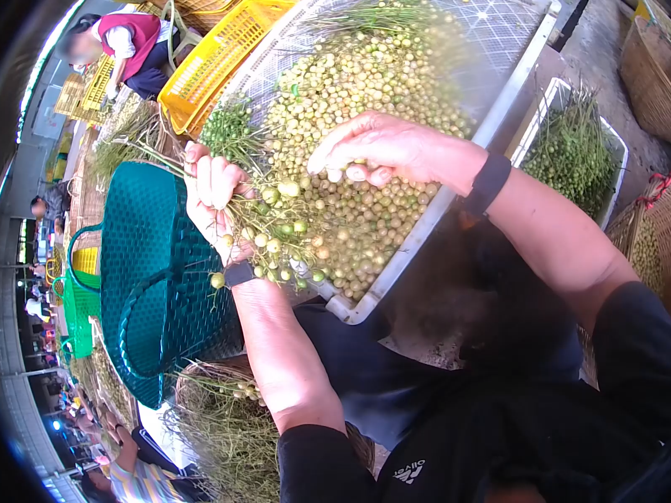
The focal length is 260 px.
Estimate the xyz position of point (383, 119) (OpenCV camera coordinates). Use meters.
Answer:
(0.042, -0.119, 0.208)

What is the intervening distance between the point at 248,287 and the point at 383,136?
209mm

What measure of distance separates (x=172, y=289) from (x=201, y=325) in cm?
17.4

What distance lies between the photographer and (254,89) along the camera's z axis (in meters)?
0.519

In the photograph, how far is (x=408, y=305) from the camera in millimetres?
698

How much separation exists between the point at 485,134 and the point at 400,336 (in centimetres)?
58.0

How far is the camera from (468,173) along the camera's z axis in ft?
0.624

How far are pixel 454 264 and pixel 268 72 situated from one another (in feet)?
2.276

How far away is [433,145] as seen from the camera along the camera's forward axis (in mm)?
193

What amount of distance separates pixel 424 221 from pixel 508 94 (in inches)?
10.01

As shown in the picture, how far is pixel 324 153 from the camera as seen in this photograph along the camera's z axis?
10.05 inches

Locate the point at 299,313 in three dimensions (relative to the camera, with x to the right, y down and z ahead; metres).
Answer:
(-0.055, 0.092, 0.378)

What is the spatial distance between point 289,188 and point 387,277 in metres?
0.223

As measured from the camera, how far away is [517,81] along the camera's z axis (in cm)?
26.5

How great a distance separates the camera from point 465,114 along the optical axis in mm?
339

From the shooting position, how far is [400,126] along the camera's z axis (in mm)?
198

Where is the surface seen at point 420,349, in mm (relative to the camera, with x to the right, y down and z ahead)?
(238, 280, 670)

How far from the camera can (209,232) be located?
0.810 ft
